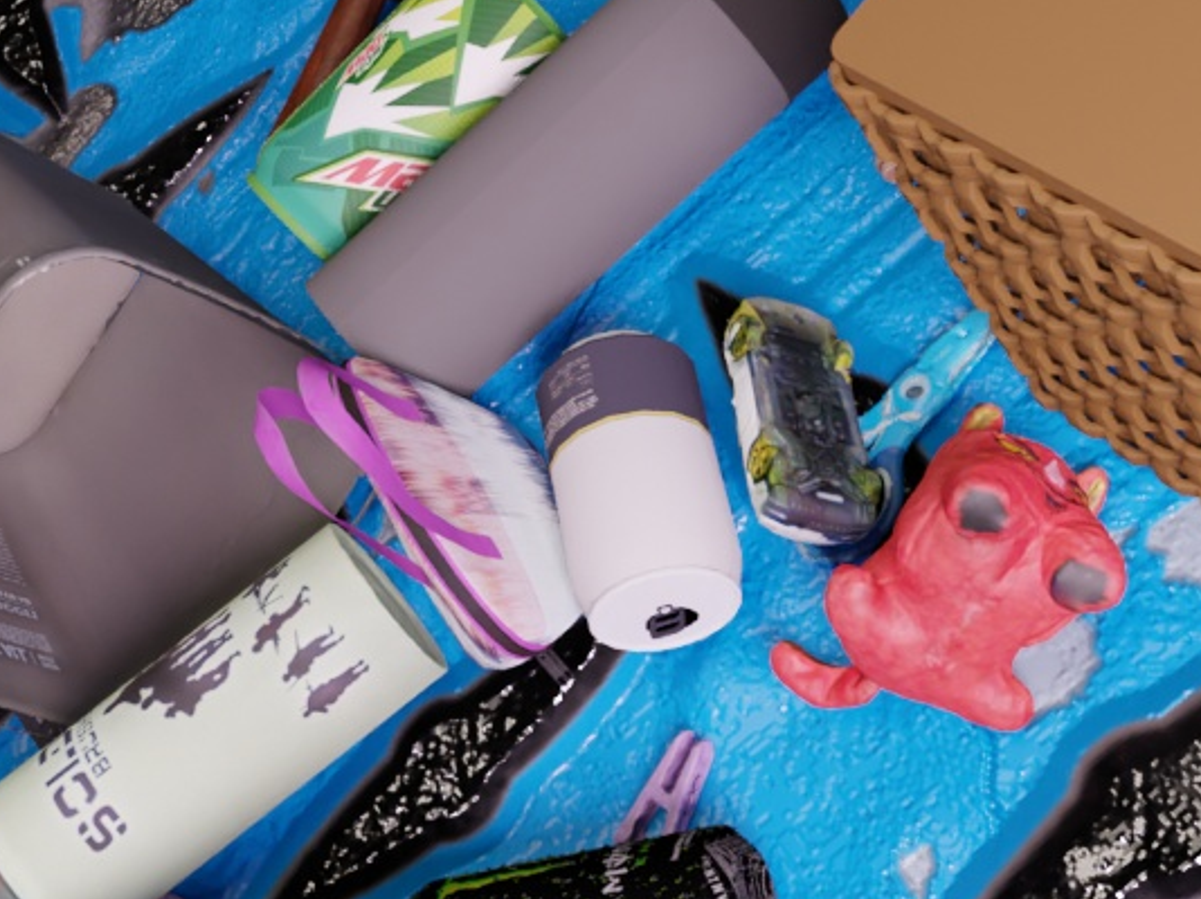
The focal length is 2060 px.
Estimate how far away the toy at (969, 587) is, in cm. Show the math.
Edge pixels: (1030, 439), (820, 707)
Real span across the line of sight ≈ 12.0 cm
Span in pixels = √((1030 - 820)² + (707 - 439)²) = 340 px
Distance from the camera = focal length × real span / span in pixels = 2060 × 12.0 / 340 = 72.7 cm
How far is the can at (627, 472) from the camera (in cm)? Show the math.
Edge pixels: (597, 333), (677, 649)
Real span across the line of sight ≈ 12.4 cm
Span in pixels = √((677 - 597)² + (649 - 333)²) = 326 px
Distance from the camera = focal length × real span / span in pixels = 2060 × 12.4 / 326 = 78.4 cm
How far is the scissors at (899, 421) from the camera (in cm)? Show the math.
Edge pixels: (971, 309), (825, 565)
Real span across the line of sight ≈ 11.2 cm
Span in pixels = √((971 - 825)² + (565 - 309)²) = 295 px
Distance from the camera = focal length × real span / span in pixels = 2060 × 11.2 / 295 = 78.2 cm
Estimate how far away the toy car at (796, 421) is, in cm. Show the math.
Edge pixels: (783, 300), (829, 546)
Real span across the line of sight ≈ 9.4 cm
Span in pixels = √((829 - 783)² + (546 - 300)²) = 250 px
Distance from the camera = focal length × real span / span in pixels = 2060 × 9.4 / 250 = 77.5 cm
